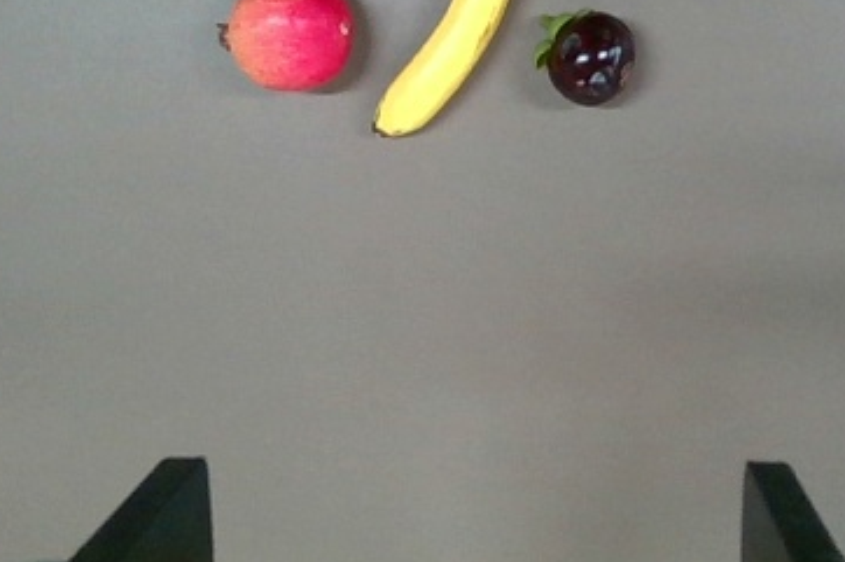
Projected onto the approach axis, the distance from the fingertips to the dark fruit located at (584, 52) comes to 42.4 cm.
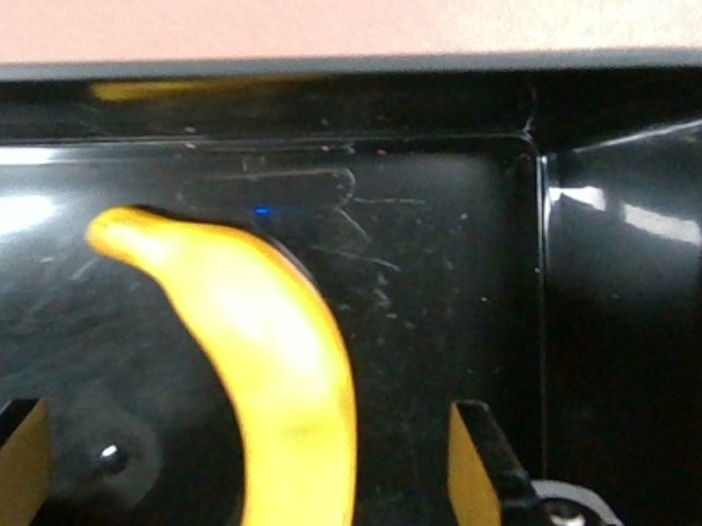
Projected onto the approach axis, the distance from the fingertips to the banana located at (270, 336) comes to 3.3 cm.
